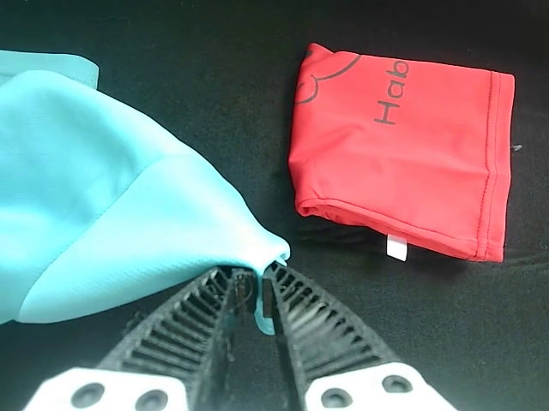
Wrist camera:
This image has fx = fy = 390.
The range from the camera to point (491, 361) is 10.8 in.
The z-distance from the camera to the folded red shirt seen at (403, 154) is 10.4 in.
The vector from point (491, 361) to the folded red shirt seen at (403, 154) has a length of 6.2 in.
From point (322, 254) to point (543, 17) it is 13.2 in.
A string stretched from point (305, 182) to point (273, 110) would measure 2.8 in.
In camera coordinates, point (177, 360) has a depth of 3.3 in.
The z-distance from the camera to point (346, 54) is 11.2 in.
